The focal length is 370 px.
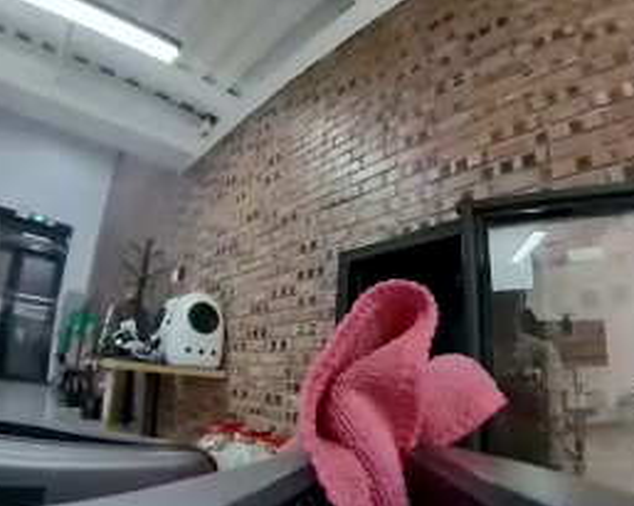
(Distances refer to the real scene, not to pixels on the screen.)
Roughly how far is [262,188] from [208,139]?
133.7cm

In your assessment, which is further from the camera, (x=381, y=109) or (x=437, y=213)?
(x=381, y=109)

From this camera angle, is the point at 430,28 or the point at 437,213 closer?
the point at 437,213

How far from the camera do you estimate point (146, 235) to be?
152.12 inches

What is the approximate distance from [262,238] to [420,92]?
1.090 m

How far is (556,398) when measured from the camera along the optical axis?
466mm

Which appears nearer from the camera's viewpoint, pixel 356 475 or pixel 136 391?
pixel 356 475

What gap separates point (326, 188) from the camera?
1.671 m

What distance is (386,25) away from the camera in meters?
1.657

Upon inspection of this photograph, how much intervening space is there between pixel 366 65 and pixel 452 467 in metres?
1.882

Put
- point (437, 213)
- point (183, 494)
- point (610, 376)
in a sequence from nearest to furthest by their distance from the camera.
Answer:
point (183, 494) < point (610, 376) < point (437, 213)

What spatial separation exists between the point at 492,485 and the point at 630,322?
56.8cm

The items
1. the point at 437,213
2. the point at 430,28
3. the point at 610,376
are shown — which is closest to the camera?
the point at 610,376

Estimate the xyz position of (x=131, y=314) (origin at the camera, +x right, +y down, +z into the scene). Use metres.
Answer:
(-1.449, 0.468, 2.815)

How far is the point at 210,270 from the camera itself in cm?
242.4

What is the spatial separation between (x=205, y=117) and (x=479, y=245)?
3236 mm

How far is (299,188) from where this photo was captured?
6.059 feet

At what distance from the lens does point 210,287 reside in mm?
2367

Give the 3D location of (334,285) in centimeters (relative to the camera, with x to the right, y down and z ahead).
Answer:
(6.7, 12.7, 147.5)

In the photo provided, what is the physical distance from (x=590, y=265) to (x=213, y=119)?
3271 millimetres

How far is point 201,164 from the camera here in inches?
123.08

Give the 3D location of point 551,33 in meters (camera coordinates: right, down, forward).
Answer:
(0.736, -0.733, 0.967)

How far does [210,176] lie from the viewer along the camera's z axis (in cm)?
287.5
